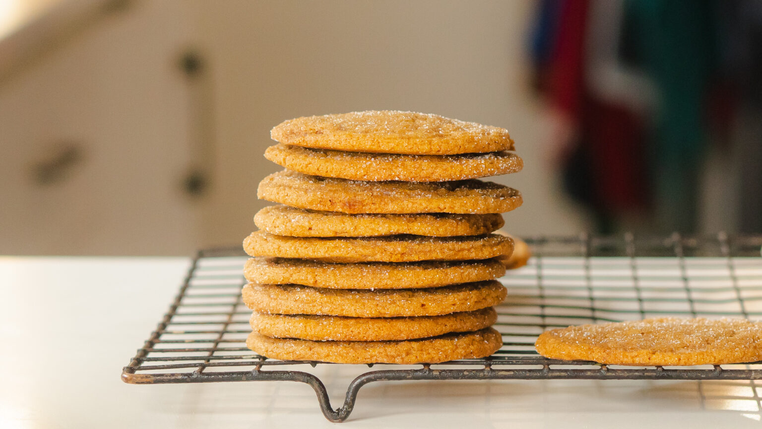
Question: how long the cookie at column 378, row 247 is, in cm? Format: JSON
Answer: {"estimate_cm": 8.4}

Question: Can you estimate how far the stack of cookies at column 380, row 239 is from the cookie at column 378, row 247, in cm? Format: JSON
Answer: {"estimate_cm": 0.5}

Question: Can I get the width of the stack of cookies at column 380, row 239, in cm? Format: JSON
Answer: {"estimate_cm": 9.3}

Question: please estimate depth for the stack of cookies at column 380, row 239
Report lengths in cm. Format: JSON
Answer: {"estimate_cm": 35.7}

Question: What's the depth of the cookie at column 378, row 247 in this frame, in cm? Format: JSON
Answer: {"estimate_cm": 35.2}

